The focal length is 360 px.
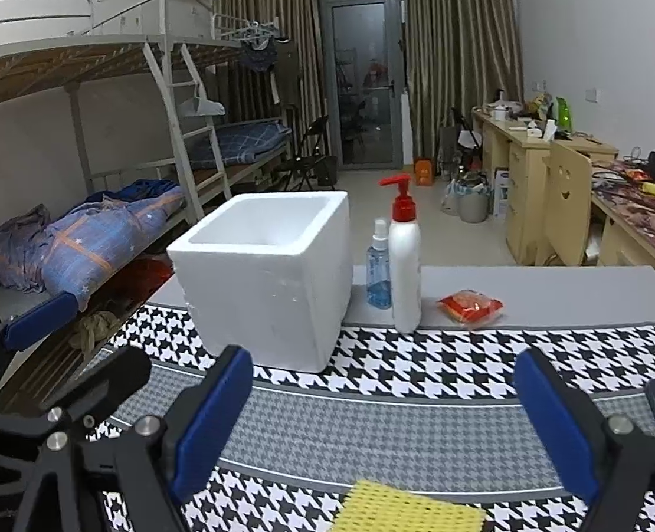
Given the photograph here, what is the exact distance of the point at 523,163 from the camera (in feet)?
5.30

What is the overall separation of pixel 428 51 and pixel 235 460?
3.79 meters

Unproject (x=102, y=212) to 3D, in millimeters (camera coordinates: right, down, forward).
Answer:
(-1002, -217, 1358)

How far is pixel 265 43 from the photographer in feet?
8.48

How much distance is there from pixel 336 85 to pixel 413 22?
43.77 inches

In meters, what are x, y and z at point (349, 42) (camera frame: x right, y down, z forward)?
(0.162, -2.417, 3.384)

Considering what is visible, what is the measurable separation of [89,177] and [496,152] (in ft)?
9.90

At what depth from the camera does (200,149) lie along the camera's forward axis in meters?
3.22

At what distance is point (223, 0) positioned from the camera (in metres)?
3.24

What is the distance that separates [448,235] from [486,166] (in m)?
0.79

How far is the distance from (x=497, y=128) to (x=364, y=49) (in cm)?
209.3

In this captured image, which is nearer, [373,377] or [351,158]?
[373,377]

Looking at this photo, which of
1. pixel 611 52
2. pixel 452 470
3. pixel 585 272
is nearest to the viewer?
pixel 452 470

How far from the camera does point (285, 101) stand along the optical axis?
132.92 inches

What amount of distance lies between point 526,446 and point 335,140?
3970 millimetres

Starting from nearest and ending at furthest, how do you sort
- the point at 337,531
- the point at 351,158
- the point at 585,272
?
the point at 337,531, the point at 585,272, the point at 351,158

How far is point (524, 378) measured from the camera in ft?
0.32

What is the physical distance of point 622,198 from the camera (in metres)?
0.77

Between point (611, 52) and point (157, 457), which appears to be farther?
point (611, 52)

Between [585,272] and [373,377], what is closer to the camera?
[373,377]

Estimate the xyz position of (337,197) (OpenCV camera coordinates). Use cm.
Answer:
(1.2, -8.8, 46.2)

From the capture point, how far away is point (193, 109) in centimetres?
196.1

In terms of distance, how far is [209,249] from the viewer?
36.7cm
